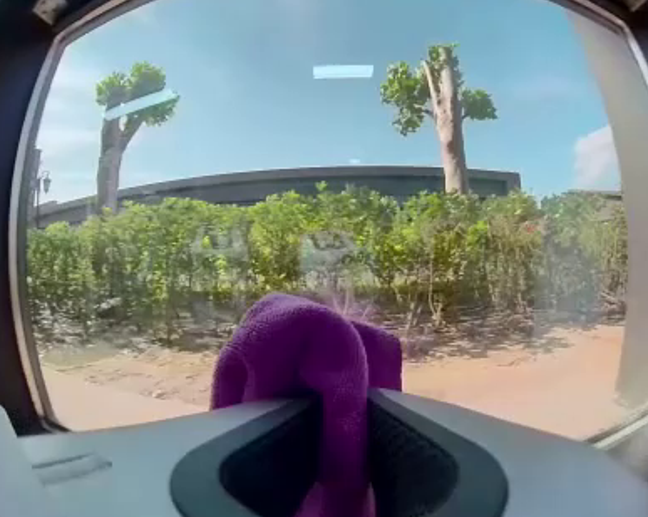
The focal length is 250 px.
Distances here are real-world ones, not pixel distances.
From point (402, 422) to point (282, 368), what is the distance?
1.93 inches

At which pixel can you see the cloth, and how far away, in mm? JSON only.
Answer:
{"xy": [344, 412], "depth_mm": 89}

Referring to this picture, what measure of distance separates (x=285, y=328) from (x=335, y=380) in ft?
0.09

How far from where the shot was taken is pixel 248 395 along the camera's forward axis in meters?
0.09

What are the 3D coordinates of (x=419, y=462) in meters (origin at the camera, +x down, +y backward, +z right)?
(0.065, -0.063, 0.029)

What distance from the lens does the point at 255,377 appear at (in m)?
0.09

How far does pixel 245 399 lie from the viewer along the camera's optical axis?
8.9cm

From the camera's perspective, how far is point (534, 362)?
69.9 cm

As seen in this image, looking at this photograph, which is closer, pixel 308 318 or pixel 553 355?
pixel 308 318

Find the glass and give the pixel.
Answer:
(354,149)

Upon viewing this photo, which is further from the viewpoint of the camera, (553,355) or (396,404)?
(553,355)

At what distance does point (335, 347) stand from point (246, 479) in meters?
0.06

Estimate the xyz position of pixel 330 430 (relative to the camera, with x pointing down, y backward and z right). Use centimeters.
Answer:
(6.8, -8.8, 0.1)

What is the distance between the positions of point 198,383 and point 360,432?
0.89m

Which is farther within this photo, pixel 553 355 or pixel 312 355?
pixel 553 355

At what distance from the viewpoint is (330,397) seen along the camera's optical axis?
0.298 ft

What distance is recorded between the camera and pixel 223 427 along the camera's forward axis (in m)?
0.07

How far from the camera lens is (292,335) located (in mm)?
98

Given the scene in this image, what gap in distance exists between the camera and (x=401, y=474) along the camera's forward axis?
7.1cm
